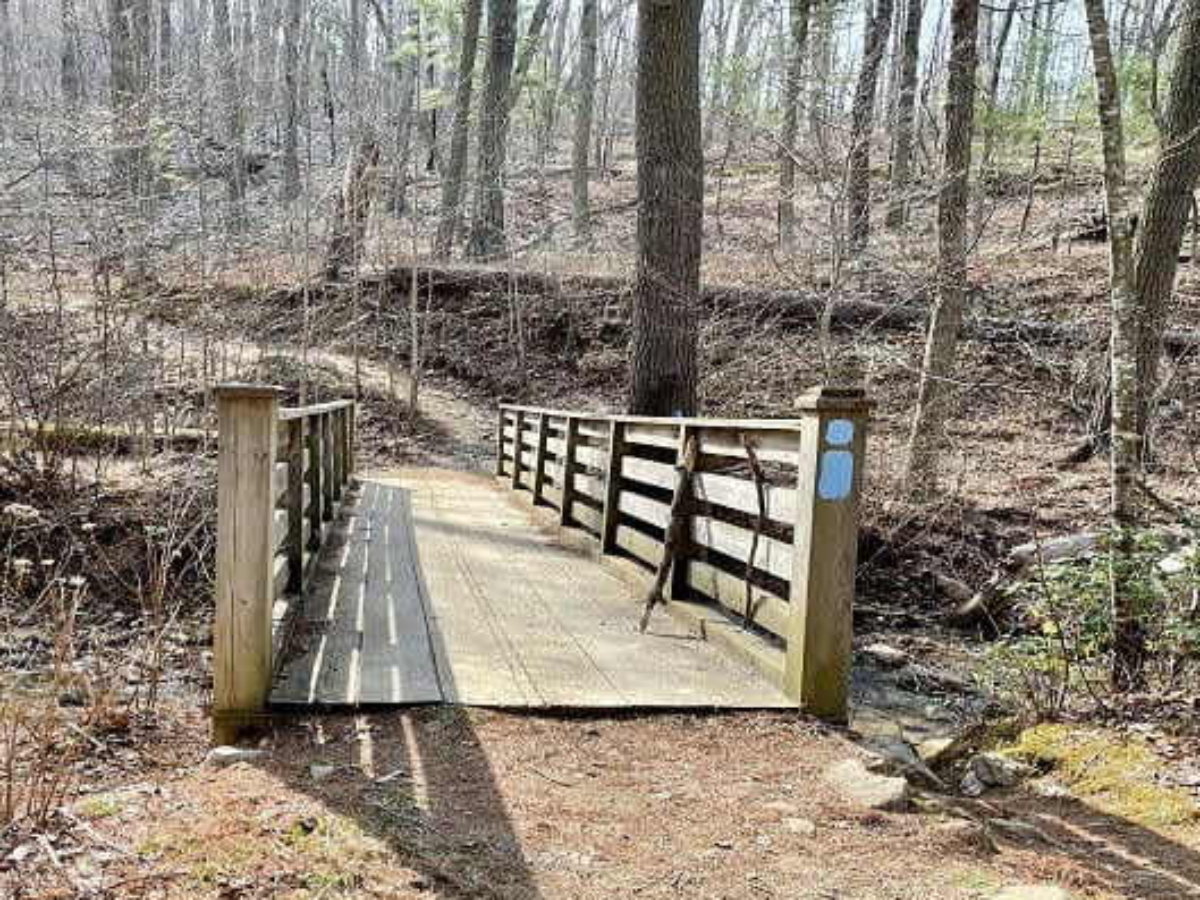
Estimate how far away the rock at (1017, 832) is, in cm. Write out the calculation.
Endpoints: (987, 818), (1050, 841)
True size ≈ 20.9 cm
Size in pixels = √((1050 − 987)² + (841 − 818)²) = 67 px
Focal length ≈ 1080 px
Depth = focal length × true size ÷ size in pixels = 1080 × 20.9 ÷ 67 = 336.9 cm
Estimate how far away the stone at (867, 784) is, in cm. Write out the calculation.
Endpoints: (825, 771), (908, 803)
True size ≈ 29.1 cm
Size in pixels = √((908 − 825)² + (803 − 771)²) = 89 px
Depth = focal length × true size ÷ size in pixels = 1080 × 29.1 ÷ 89 = 353.1 cm
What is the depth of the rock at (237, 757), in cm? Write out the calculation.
Endpoints: (205, 755), (266, 755)
True size ≈ 21.1 cm
Size in pixels = 266 − 205 = 61 px
Depth = focal length × true size ÷ size in pixels = 1080 × 21.1 ÷ 61 = 373.6 cm
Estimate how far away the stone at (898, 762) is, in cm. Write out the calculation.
Endpoints: (860, 744), (948, 785)
True size ≈ 36.4 cm
Size in pixels = √((948 − 860)² + (785 − 744)²) = 97 px
Depth = focal length × true size ÷ size in pixels = 1080 × 36.4 ÷ 97 = 405.3 cm
